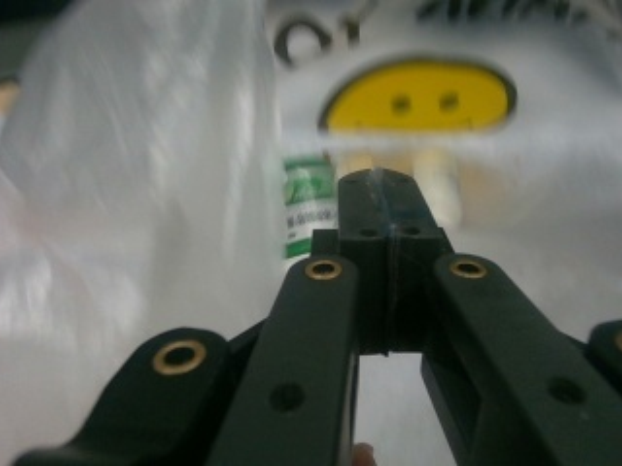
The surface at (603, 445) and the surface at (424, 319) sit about 5.0 centimeters from each other.
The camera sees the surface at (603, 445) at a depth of 4.3 centimeters.
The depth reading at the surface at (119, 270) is 22.0 centimeters.
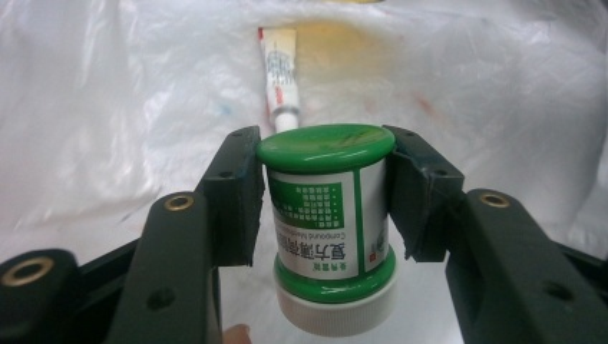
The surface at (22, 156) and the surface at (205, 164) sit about 10.6 centimeters from each other.
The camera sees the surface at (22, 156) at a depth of 18.1 centimeters.
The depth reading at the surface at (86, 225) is 16.3 centimeters.
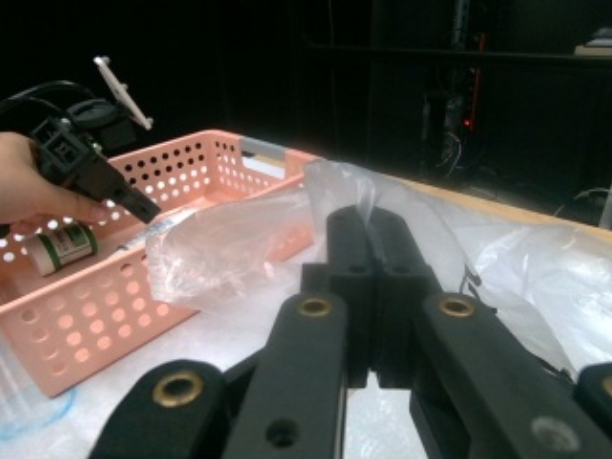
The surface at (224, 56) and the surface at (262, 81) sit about 16.8 centimeters from each other.
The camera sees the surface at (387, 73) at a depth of 143.7 centimeters.
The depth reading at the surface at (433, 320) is 6.8 centimeters.
